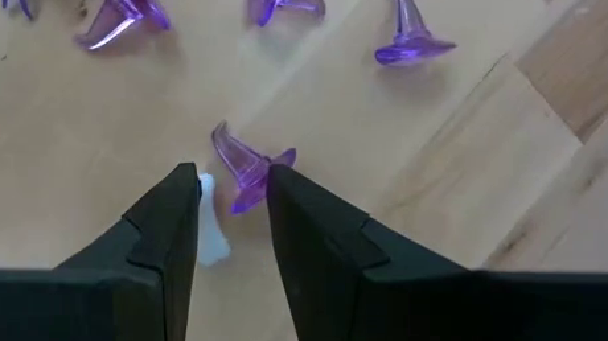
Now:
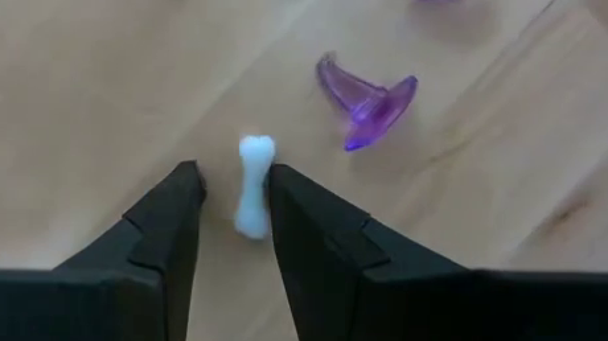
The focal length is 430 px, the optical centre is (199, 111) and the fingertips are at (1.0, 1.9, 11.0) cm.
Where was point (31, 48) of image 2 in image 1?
[44, 116]
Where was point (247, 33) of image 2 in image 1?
[238, 101]
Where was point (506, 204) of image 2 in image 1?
[462, 239]
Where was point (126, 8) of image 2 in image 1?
[129, 80]
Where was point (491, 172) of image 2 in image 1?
[447, 213]
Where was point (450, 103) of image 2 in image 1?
[410, 157]
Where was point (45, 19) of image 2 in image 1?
[57, 90]
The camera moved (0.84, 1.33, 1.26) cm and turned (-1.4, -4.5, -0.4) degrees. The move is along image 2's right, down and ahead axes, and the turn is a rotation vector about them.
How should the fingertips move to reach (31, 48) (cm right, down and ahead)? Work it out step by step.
Same point in image 1: (44, 116)
Lens distortion: small
Without the rotation = (44, 116) rotated by (1.4, 4.5, 0.4) degrees = (81, 105)
Shift in y = 105 - 48 = 57 px
Pixels from centre = 105 - 111 = -6 px
Depth = (focal length · move down - pixels from centre · move ahead) / shift = (430 · 1.33 - (-6) · 1.26) / 57 = (571.9 - (-7.56)) / 57 = 579.46 / 57 = 10.2 cm
Right of the camera = (x - centre x) · depth / focal length = (31 - 199) · 10.2 / 430 = -4.0 cm
Down from the camera = (y - centre y) · depth / focal length = (48 - 111) · 10.2 / 430 = -1.5 cm
Offset = (right, down, depth) - fingertips = (-4.0, -1.5, 10.2) - (1.0, 1.9, 11.0) = (-5.0, -3.4, -0.8) cm
If I closed now, would that point be between the fingertips? no
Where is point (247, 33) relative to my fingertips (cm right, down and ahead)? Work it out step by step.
Same point in image 1: (238, 101)
Lens distortion: small
Without the rotation = (238, 101) rotated by (1.4, 4.5, 0.4) degrees = (273, 91)
Shift in y = 91 - 33 = 58 px
Pixels from centre = 91 - 111 = -20 px
Depth = (focal length · move down - pixels from centre · move ahead) / shift = (430 · 1.33 - (-20) · 1.26) / 58 = (571.9 - (-25.2)) / 58 = 597.1 / 58 = 10.3 cm
Right of the camera = (x - centre x) · depth / focal length = (247 - 199) · 10.3 / 430 = 1.1 cm
Down from the camera = (y - centre y) · depth / focal length = (33 - 111) · 10.3 / 430 = -1.9 cm
Offset = (right, down, depth) - fingertips = (1.1, -1.9, 10.3) - (1.0, 1.9, 11.0) = (0.1, -3.8, -0.7) cm
If I closed now, would that point be between the fingertips? no
